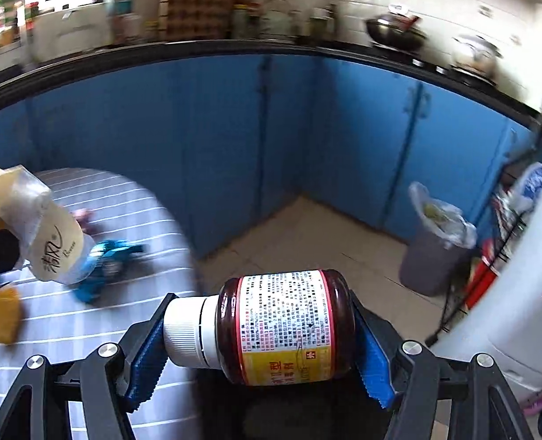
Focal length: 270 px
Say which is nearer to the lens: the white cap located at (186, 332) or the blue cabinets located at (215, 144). the white cap
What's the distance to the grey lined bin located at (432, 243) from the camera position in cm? roughly 84.8 centimeters
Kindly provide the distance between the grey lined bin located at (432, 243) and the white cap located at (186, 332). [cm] roughly 97.4 centimeters
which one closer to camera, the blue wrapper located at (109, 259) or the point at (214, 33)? the blue wrapper located at (109, 259)
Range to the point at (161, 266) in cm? roughly 23.2 centimeters
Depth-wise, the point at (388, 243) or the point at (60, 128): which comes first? the point at (60, 128)
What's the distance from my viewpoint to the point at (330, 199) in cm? roughly 135.5 centimeters
